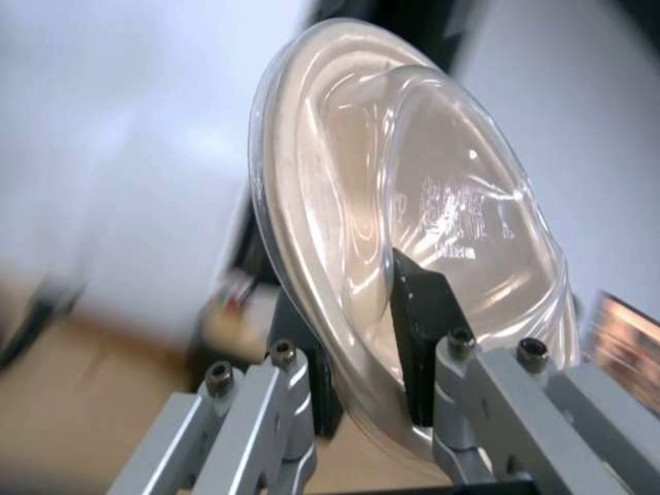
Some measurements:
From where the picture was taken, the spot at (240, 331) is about 44.8 cm away.
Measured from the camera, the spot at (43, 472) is 27.7 cm away.
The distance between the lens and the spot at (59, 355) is 38.4 cm.
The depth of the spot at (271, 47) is 46.3 cm.
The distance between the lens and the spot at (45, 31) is 39.9 cm.
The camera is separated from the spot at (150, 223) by 44.6 cm.
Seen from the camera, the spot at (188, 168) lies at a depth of 45.6 cm.
